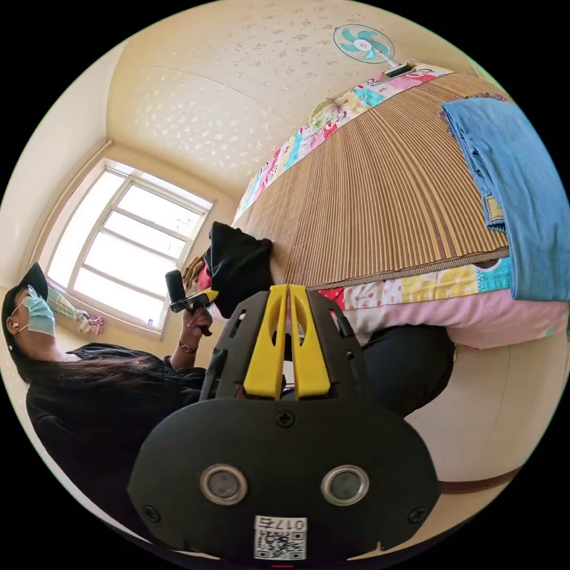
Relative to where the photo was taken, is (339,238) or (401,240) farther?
(339,238)

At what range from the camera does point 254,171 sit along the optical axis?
163.4 cm

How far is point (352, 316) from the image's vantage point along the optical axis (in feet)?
0.937

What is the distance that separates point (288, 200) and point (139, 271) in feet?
6.314

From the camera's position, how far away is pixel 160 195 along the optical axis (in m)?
1.611

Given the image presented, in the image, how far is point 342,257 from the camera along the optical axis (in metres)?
0.318

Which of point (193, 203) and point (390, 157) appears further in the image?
point (193, 203)

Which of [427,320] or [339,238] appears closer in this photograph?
[427,320]

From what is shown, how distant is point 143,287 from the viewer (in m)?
1.511

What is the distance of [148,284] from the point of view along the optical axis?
154.5cm

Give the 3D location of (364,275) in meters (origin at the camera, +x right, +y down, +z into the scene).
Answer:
(0.135, -0.028, 0.269)

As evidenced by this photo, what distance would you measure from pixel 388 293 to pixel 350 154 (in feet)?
1.604

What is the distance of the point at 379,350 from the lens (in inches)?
8.91

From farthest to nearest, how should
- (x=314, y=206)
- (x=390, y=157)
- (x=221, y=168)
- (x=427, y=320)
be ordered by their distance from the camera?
(x=221, y=168) → (x=314, y=206) → (x=390, y=157) → (x=427, y=320)

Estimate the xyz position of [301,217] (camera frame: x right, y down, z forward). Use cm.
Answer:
(4.9, -24.0, 51.0)

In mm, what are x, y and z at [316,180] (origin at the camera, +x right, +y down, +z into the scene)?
(111, -404, 526)

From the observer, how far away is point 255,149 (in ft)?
4.434

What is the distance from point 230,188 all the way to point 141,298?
175.6 centimetres

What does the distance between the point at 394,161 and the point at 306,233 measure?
30.6 centimetres

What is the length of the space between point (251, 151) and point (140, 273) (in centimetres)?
183.9

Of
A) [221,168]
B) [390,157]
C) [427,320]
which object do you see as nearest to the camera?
[427,320]

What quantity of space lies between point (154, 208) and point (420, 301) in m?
2.592

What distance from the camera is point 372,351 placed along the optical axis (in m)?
0.234
